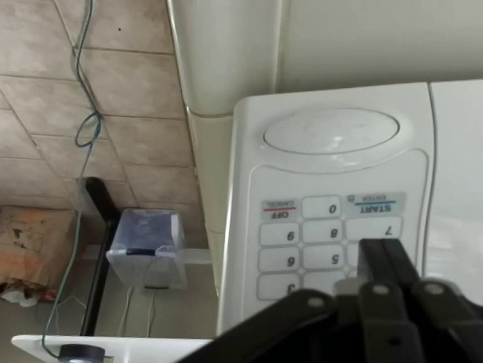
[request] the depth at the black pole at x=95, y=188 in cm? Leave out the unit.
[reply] 204.2
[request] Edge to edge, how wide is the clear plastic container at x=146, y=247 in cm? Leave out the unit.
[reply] 32.5
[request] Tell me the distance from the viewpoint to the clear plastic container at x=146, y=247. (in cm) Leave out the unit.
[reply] 217.5
